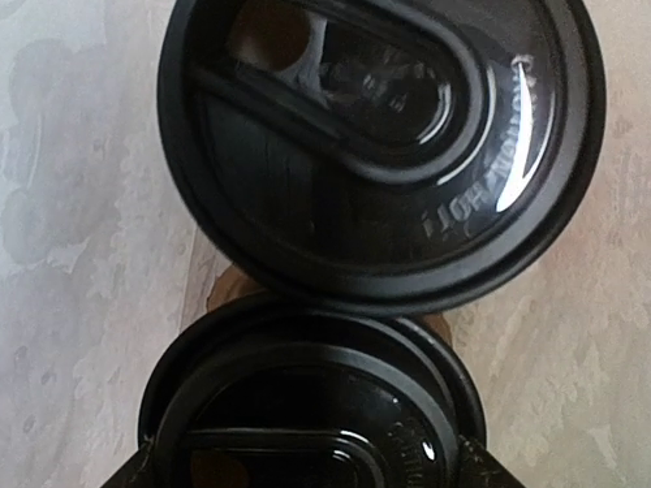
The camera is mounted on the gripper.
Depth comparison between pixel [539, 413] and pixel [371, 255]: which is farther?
pixel [539, 413]
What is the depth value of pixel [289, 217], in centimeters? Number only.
9.2
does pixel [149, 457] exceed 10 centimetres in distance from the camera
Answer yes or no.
no
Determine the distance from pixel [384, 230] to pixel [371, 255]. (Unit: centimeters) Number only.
0.6
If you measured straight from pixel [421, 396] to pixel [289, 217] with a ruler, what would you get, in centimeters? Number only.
4.4
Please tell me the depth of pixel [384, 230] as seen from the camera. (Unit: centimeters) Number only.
9.0
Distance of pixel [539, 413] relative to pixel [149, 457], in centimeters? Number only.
19.1
